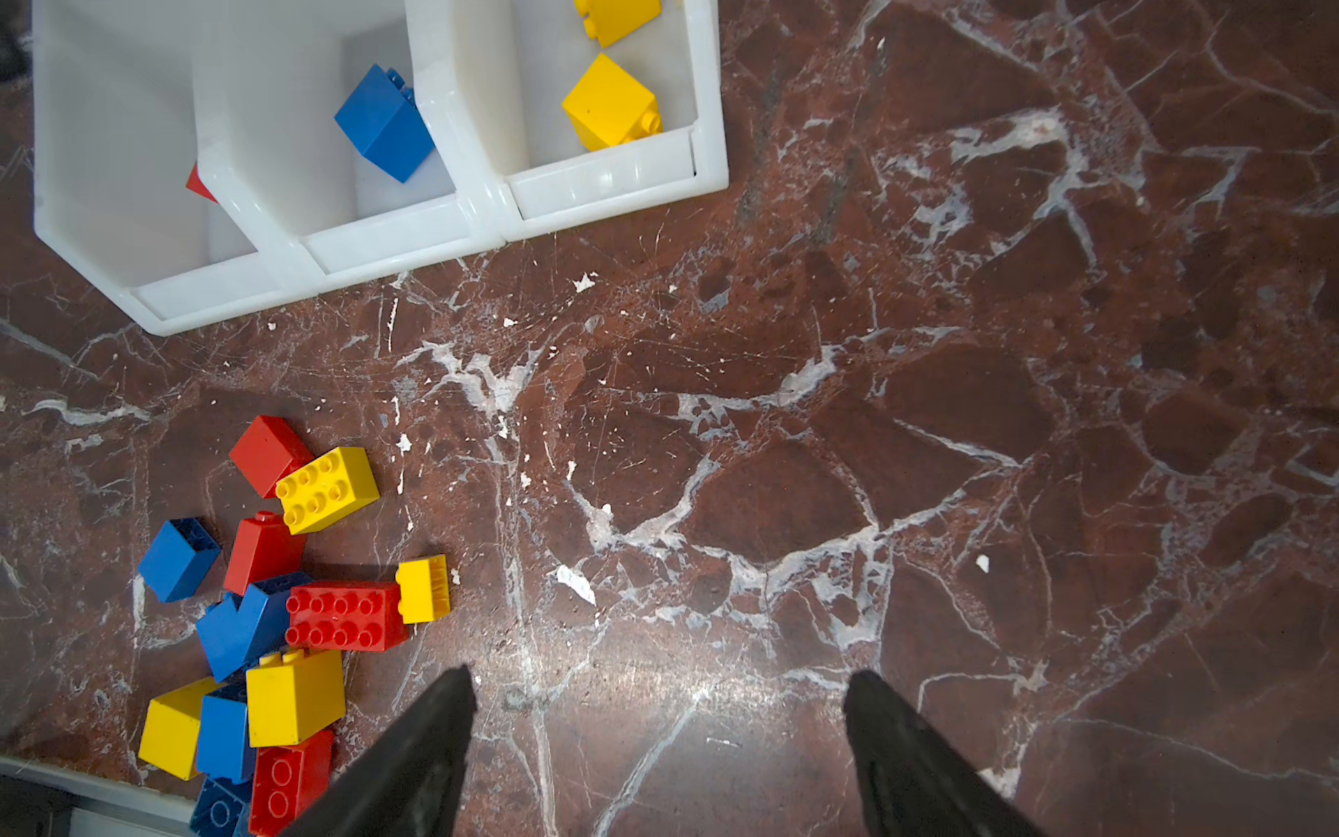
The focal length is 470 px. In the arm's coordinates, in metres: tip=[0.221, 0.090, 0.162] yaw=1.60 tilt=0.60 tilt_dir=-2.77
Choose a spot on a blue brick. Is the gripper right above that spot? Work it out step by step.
Blue brick: pixel (379, 117)
Spot straight below the gripper: (717, 551)
Error right in the image ≈ -0.180 m
Error up in the image ≈ 0.224 m
Image right, in the arm's axes = (cos(yaw), sin(yaw)) = (cos(1.60), sin(1.60)) = (-0.029, 1.000)
Image up, in the arm's axes = (-sin(yaw), cos(yaw)) = (-1.000, -0.029)
Move = error right × image right + error up × image up = -0.180 × (-0.029, 1.000) + 0.224 × (-1.000, -0.029) = (-0.219, -0.186) m
New position = tip + move = (0.221, 0.090) + (-0.219, -0.186) = (0.002, -0.096) m
Distance to move = √((-0.219)² + (-0.186)²) = 0.287 m
Lined up (within 0.02 m)? 0.287 ≥ 0.02, so no
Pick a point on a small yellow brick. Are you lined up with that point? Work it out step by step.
Small yellow brick: pixel (420, 577)
Spot straight below the gripper: (717, 551)
Error right in the image ≈ -0.162 m
Error up in the image ≈ -0.014 m
Image right, in the arm's axes = (cos(yaw), sin(yaw)) = (cos(1.60), sin(1.60)) = (-0.029, 1.000)
Image up, in the arm's axes = (-sin(yaw), cos(yaw)) = (-1.000, -0.029)
Move = error right × image right + error up × image up = -0.162 × (-0.029, 1.000) + (-0.014) × (-1.000, -0.029) = (0.019, -0.162) m
New position = tip + move = (0.221, 0.090) + (0.019, -0.162) = (0.240, -0.072) m
Distance to move = √(0.019² + (-0.162)²) = 0.163 m
Lined up (within 0.02 m)? 0.163 ≥ 0.02, so no
